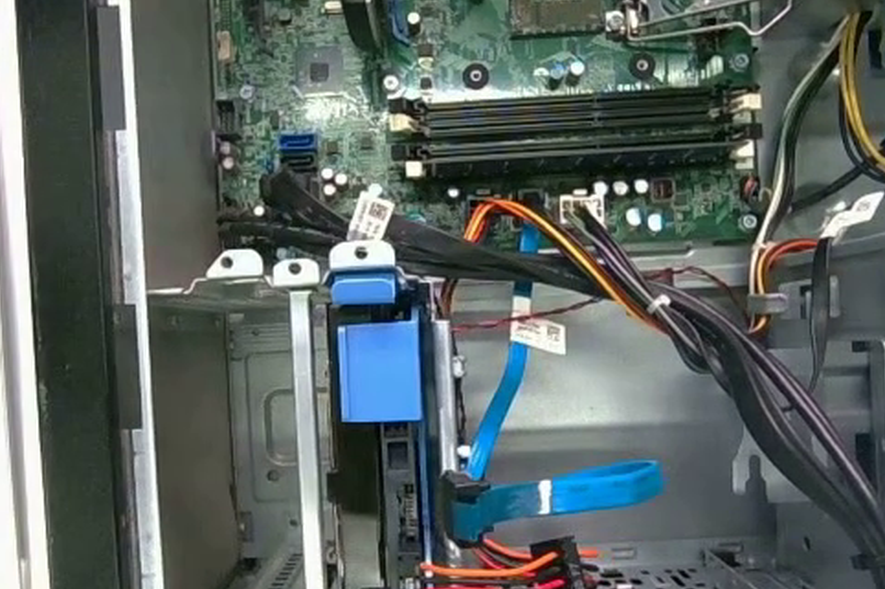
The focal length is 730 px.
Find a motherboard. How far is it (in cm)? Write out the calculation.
Position in the image: (428, 50)
Opposite edges: (215, 67), (753, 67)
Size in pixels = 753 - 215 = 538 px
Actual size ≈ 24.6 cm
Distance from the camera = focal length * actual size / size in pixels = 730 * 24.6 / 538 = 33.4 cm
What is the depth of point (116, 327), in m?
0.18
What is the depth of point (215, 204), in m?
0.33
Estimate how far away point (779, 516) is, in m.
0.33
